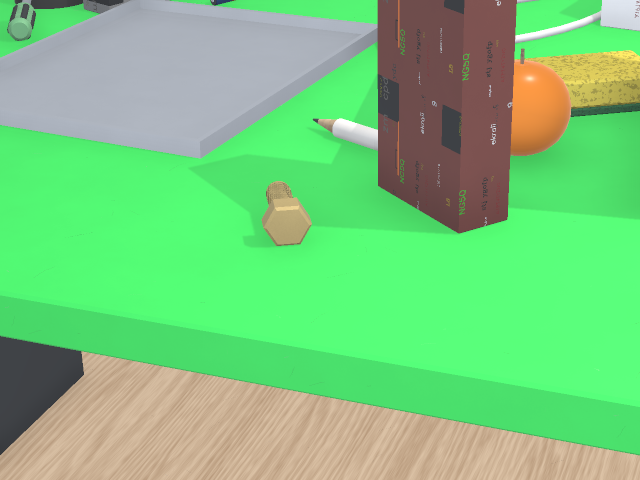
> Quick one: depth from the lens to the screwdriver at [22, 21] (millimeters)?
1168 mm
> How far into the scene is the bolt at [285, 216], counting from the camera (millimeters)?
772 mm
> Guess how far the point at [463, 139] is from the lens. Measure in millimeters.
766 mm
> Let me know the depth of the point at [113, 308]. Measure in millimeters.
715 mm
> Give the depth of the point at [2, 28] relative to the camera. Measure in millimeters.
1217 mm
